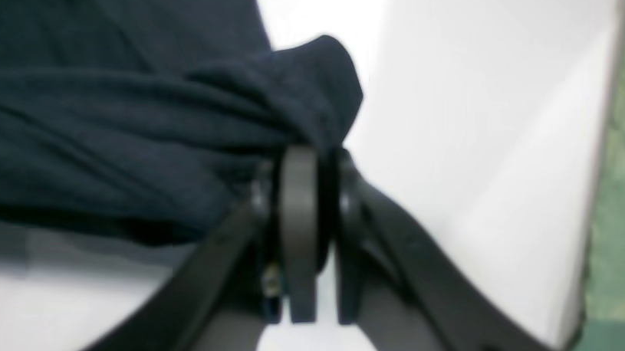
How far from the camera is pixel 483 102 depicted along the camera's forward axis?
0.25m

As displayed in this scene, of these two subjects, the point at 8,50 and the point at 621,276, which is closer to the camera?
the point at 8,50

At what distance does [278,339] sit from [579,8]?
0.27 meters

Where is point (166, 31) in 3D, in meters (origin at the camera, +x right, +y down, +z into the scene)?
(-0.067, -0.065, 0.199)

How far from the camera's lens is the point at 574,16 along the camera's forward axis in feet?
0.88

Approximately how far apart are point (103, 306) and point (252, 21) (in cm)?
15.8

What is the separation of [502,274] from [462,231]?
4.0 cm

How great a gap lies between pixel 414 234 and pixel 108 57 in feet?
0.55

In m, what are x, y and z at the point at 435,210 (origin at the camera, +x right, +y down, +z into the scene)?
(0.072, 0.021, 0.244)

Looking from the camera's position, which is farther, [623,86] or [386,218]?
[623,86]

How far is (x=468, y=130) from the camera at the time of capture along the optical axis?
0.820 ft

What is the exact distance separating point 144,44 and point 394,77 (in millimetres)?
130

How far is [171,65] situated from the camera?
19.6 centimetres

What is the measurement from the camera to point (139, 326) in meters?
0.06

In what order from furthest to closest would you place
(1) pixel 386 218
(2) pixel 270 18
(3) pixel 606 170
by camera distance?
(3) pixel 606 170 > (2) pixel 270 18 > (1) pixel 386 218

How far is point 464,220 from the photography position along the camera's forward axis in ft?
0.81

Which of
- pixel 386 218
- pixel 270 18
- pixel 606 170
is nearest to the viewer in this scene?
pixel 386 218

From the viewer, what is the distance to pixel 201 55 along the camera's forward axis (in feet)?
0.66

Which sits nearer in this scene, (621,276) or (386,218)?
(386,218)

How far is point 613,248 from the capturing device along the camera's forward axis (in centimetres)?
26.8

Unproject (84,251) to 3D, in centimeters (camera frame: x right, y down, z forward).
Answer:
(-11.0, 3.7, 20.2)

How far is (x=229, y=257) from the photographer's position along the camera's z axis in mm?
79

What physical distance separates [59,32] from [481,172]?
0.750 ft
